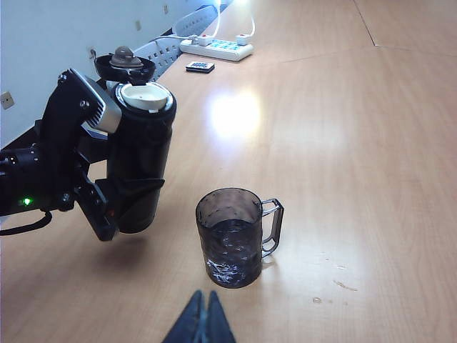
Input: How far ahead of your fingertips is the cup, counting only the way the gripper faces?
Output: ~211 millimetres
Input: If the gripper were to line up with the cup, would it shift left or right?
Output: right
